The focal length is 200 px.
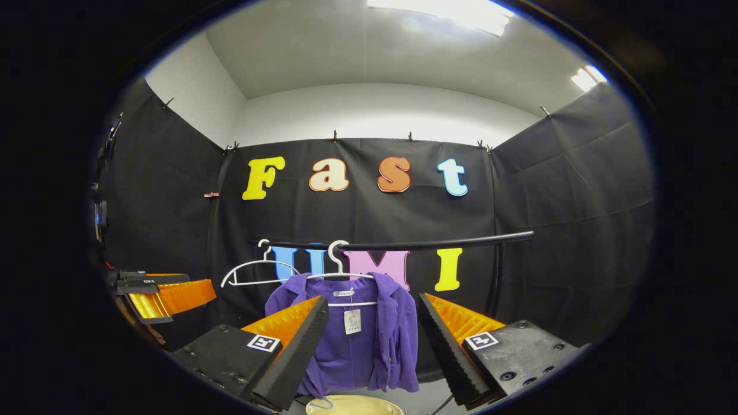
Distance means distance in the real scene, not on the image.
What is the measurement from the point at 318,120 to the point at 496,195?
5.041ft

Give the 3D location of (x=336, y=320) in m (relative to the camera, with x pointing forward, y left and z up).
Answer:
(0.405, 0.085, -0.330)

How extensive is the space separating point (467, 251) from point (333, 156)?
988mm

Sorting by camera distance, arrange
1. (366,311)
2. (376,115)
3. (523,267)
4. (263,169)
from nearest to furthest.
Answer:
(366,311) < (523,267) < (263,169) < (376,115)

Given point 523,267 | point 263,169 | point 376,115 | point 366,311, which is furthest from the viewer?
point 376,115

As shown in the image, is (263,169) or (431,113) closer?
(263,169)

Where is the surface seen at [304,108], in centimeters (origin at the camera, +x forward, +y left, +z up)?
(149.0, 60.3, 105.3)

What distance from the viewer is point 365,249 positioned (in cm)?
39.7

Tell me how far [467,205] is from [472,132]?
1032 millimetres

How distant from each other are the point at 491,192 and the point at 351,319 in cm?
116.4

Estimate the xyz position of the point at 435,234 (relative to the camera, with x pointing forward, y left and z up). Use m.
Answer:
(0.954, -0.351, -0.161)

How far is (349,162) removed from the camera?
1.07 metres

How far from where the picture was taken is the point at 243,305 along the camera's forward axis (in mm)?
816

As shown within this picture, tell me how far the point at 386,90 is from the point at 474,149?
3.808 ft

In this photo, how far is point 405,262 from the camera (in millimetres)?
890

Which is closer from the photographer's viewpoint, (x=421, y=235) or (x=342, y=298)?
(x=342, y=298)

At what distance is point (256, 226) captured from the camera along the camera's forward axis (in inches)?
36.39

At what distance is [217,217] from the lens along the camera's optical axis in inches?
34.71

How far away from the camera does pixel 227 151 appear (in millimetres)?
1034

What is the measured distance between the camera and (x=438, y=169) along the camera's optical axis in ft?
3.56

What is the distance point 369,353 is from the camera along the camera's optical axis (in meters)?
0.38

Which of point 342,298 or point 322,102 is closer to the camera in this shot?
point 342,298

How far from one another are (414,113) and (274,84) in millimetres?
1553
